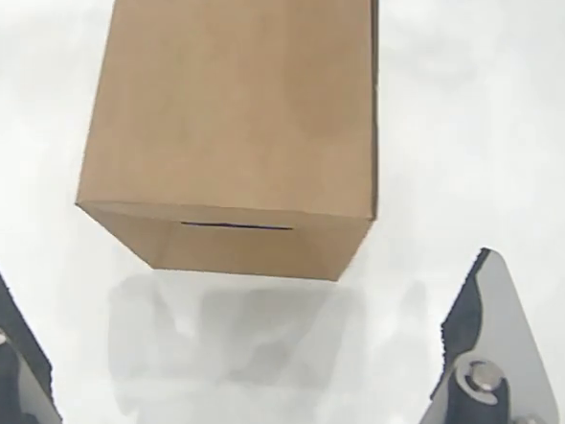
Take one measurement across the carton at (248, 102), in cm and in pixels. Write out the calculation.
Physical span ≈ 8.2 cm
Endpoints: (95, 100), (376, 105)
Span in pixels = √((376 − 95)² + (105 − 100)²) = 281 px
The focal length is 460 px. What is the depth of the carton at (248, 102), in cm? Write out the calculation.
Depth = focal length × physical span ÷ span in pixels = 460 × 8.2 ÷ 281 = 13.4 cm
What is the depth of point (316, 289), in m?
0.19
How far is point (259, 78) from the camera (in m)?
0.13
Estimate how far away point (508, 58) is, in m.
0.22
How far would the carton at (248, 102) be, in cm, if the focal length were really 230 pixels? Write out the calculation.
Depth = focal length × physical span ÷ span in pixels = 230 × 8.2 ÷ 281 = 6.7 cm
